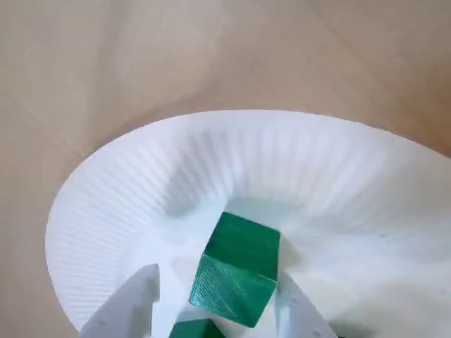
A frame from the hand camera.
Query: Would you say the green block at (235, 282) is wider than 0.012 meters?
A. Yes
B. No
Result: A.
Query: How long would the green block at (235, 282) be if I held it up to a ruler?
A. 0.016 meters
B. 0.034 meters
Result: B.
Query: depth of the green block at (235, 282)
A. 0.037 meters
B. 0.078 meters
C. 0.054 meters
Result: B.
